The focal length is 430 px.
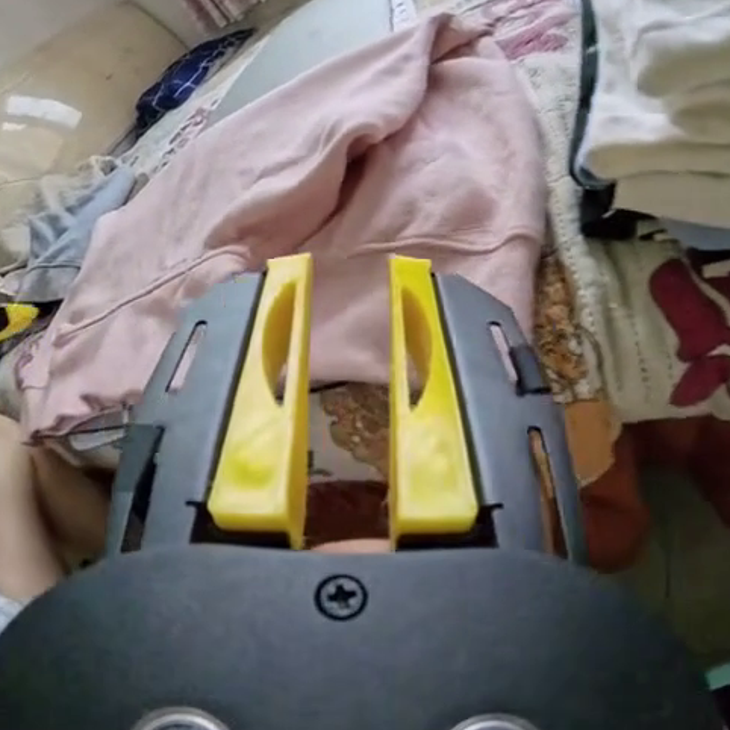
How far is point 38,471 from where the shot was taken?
2.002 ft

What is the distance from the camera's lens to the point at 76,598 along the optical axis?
0.048 metres

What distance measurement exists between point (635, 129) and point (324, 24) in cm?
106.5

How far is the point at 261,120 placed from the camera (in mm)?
446

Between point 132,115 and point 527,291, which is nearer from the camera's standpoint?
point 527,291

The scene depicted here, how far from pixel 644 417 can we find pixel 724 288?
0.088 m

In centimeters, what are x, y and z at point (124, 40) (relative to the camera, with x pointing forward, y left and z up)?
(173.6, 139.4, 178.4)

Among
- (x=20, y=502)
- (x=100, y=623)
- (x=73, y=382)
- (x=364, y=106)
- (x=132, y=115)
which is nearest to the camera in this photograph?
(x=100, y=623)

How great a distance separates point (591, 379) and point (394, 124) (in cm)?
24.6

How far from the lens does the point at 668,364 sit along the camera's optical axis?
0.681 feet

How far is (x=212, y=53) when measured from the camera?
5.550 feet

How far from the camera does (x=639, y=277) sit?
21.8 centimetres

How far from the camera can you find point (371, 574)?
2.13 inches

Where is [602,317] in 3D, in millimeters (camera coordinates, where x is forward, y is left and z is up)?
(221, -133, 22)

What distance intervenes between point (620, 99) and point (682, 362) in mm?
148

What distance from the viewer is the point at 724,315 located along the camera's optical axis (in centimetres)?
18.7

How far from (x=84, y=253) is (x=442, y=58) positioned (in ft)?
2.492

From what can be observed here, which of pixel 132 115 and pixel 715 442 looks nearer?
pixel 715 442

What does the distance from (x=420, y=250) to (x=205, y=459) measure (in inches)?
8.51

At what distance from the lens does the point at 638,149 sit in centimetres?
16.1

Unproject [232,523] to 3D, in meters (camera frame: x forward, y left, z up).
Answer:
(0.066, 0.021, -0.026)

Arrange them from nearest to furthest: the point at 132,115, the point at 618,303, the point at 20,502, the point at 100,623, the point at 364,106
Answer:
the point at 100,623 < the point at 618,303 < the point at 364,106 < the point at 20,502 < the point at 132,115

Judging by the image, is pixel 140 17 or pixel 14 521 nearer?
pixel 14 521
